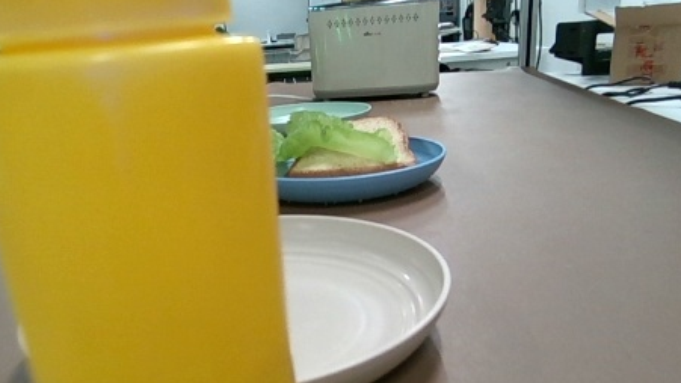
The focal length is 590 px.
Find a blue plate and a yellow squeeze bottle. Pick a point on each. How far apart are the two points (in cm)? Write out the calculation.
Blue plate: at (343, 189), depth ≈ 46.0 cm
Yellow squeeze bottle: at (115, 118), depth ≈ 6.9 cm
Offset in the image plane ≈ 6.3 cm
Depth offset = 46.0 − 6.9 = 39.1 cm
Distance = √(offset in the image plane² + depth offset²) = √(6.3² + 39.1²) = 39.6 cm
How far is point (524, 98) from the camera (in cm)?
102.4
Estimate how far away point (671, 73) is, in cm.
111.0
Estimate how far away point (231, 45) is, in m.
0.07
